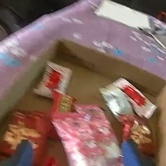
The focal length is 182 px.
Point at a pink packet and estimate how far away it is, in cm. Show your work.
Position in the image: (86, 149)
Edges: (67, 158), (100, 146)
Size in pixels = √((100 - 67)² + (158 - 146)²) = 35 px
True size ≈ 3.4 cm
Depth = focal length · true size / size in pixels = 182 · 3.4 / 35 = 17.7 cm
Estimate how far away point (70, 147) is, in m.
0.170
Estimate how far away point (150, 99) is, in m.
0.296
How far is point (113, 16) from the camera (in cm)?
55.1
